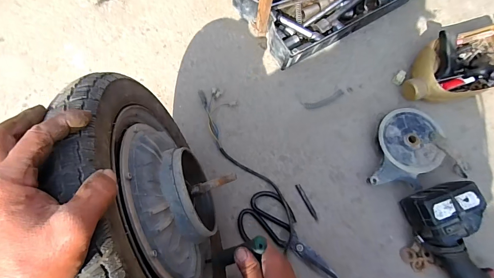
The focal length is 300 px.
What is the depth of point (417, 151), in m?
0.55
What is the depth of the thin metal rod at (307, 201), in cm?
57.1
